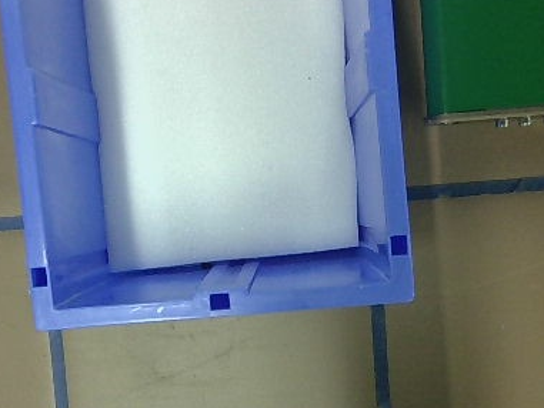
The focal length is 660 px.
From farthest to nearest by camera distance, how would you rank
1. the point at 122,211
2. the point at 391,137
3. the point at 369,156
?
the point at 122,211, the point at 369,156, the point at 391,137

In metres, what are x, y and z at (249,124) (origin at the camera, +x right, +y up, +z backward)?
(-0.015, 0.052, -0.441)

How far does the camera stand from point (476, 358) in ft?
1.551

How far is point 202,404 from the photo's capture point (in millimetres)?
479

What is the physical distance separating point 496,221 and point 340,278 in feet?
0.545

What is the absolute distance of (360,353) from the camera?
18.70 inches

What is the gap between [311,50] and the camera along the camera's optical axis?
0.440 metres

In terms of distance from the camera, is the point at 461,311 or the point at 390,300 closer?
the point at 390,300

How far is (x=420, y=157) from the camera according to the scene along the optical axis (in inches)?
18.56

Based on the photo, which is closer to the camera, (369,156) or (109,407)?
(369,156)

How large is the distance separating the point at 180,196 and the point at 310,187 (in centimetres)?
8.7

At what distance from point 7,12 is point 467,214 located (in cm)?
32.1

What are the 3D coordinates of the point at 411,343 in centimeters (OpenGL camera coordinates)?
(10.0, -10.0, -47.4)

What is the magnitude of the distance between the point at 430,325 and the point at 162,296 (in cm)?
20.9

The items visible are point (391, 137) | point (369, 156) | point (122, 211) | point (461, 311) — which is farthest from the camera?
point (461, 311)

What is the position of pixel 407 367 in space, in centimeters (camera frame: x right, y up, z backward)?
(9.8, -11.8, -47.4)

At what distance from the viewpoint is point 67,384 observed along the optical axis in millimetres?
483

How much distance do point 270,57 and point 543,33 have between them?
165mm

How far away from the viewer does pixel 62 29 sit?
402 millimetres

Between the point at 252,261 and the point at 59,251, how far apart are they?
0.136 m

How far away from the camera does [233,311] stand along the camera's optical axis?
33.8cm

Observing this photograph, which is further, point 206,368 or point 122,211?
point 206,368

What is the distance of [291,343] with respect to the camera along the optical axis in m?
0.476
